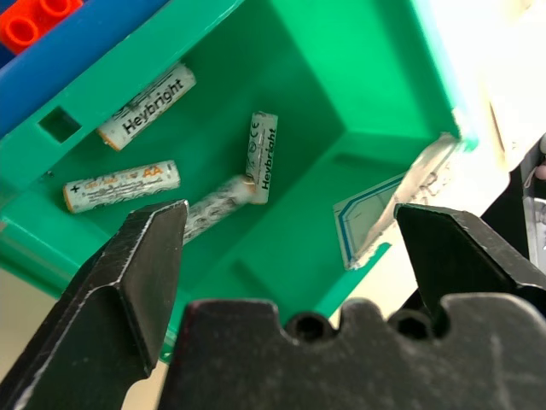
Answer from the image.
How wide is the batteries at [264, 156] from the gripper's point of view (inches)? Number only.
0.6
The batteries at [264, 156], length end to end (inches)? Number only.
2.2
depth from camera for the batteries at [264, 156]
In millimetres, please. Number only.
210
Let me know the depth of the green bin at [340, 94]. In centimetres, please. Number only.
21.6
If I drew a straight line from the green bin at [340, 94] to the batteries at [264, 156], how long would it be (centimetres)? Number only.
6.5
